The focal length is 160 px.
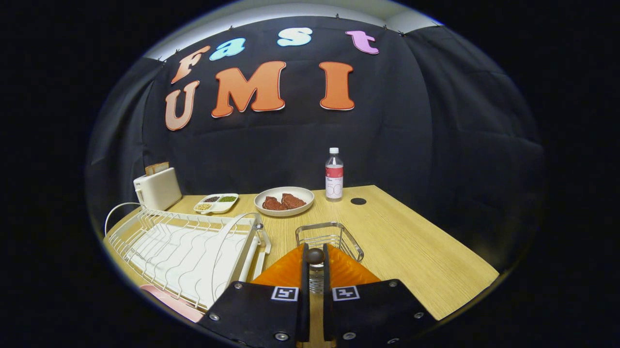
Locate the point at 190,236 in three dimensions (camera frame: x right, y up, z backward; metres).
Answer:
(-0.289, -0.150, -0.260)

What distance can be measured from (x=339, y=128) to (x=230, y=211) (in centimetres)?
54.4

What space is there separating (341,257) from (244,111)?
2.236 ft

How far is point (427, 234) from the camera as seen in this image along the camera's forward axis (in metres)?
0.260

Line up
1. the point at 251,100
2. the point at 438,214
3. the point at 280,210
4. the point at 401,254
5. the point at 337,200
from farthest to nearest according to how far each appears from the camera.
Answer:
the point at 438,214 → the point at 251,100 → the point at 337,200 → the point at 280,210 → the point at 401,254

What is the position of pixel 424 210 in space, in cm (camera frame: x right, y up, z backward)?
(63.6, -20.6, -75.3)

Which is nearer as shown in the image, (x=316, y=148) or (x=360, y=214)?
(x=360, y=214)

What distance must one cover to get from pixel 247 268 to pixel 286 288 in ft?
0.598

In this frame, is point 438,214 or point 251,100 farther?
point 438,214

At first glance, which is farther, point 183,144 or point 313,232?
point 183,144

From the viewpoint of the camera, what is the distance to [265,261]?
0.234 metres

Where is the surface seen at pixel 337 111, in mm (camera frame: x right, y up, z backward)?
(92, 327, -599)

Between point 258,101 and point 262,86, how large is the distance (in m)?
0.084

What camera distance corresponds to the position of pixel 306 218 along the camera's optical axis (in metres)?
0.395

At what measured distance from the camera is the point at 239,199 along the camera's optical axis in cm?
53.5

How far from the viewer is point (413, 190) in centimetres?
74.0

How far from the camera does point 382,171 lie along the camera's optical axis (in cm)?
69.3

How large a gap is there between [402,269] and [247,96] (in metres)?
0.798

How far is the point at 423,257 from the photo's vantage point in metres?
0.199

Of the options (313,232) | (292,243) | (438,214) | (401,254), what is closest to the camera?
(401,254)

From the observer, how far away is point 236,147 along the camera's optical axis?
602 millimetres

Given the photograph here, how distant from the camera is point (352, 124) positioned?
62.1cm

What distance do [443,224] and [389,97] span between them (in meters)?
0.800
